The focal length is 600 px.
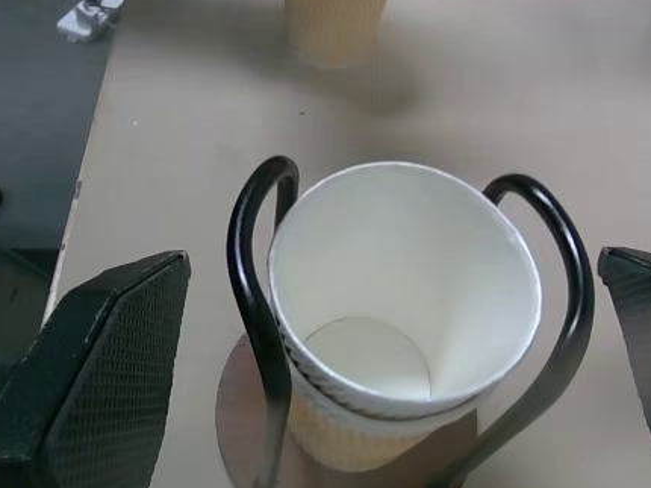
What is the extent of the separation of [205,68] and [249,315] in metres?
0.252

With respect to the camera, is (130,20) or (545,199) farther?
(130,20)

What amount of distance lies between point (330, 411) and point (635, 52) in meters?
0.385

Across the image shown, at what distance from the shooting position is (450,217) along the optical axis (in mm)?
166

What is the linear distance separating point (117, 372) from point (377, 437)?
100 mm

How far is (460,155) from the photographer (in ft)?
1.102

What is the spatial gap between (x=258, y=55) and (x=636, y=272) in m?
0.310

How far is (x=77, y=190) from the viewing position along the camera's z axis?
292 mm

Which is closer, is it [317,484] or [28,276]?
[317,484]

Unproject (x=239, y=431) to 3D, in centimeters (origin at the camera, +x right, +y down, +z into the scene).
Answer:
(-3.2, 7.1, 23.2)

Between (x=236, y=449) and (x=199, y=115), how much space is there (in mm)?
181

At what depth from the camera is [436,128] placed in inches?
13.62

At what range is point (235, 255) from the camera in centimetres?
13.7

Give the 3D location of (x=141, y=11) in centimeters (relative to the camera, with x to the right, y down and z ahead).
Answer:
(-11.5, -14.6, 37.0)

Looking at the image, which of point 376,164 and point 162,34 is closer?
point 376,164

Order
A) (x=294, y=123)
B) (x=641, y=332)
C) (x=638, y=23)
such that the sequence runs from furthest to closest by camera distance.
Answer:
(x=638, y=23), (x=294, y=123), (x=641, y=332)

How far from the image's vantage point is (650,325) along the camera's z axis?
0.284 feet

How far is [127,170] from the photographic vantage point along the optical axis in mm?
301

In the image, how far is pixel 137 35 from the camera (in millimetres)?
357

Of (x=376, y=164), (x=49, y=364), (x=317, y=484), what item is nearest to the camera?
(x=49, y=364)

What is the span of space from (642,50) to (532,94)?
0.114 meters

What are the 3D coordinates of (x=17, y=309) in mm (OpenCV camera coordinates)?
(-220, 47, 433)

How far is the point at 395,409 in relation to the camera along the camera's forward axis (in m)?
0.136
